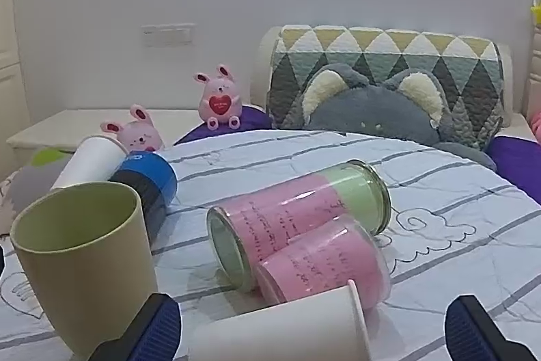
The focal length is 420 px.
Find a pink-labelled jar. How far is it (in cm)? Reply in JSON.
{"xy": [251, 228], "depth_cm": 28.0}
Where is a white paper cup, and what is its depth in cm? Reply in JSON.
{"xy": [301, 357], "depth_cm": 17.7}
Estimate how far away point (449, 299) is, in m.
0.28
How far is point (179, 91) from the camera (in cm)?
153.6
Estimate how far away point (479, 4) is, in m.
1.12
